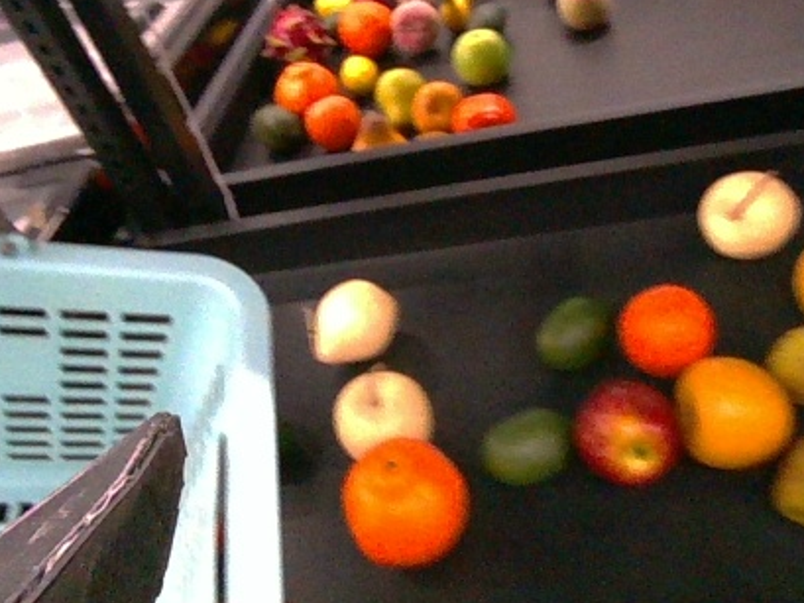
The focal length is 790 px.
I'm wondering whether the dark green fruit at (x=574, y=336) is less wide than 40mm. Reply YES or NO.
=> NO
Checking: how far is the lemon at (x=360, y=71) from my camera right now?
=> 1429mm
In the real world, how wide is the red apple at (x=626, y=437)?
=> 84mm
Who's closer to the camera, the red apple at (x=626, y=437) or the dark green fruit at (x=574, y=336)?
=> the red apple
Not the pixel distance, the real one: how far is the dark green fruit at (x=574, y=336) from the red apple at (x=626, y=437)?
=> 138mm
